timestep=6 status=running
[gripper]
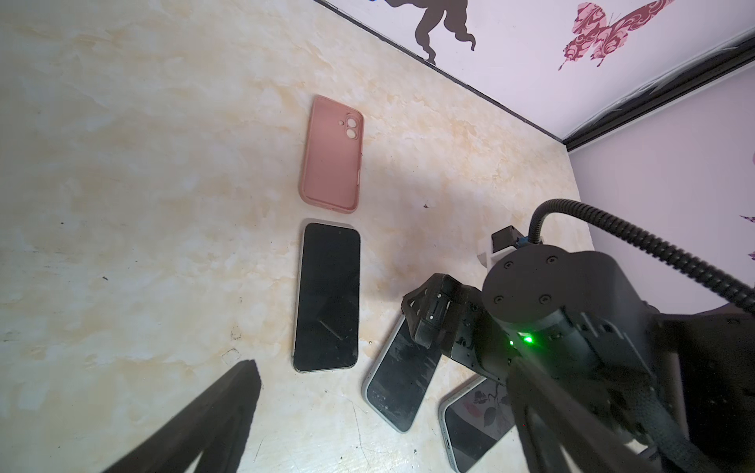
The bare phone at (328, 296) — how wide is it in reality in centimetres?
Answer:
7.0
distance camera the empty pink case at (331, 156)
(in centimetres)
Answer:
35.3
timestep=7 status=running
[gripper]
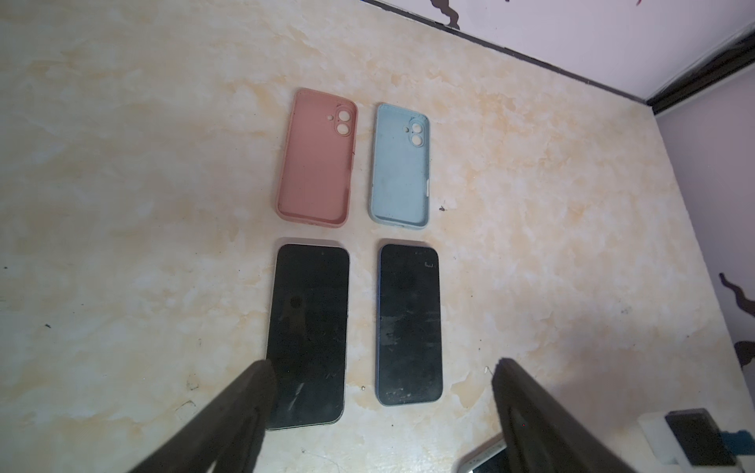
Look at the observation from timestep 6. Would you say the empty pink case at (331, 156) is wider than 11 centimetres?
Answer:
No
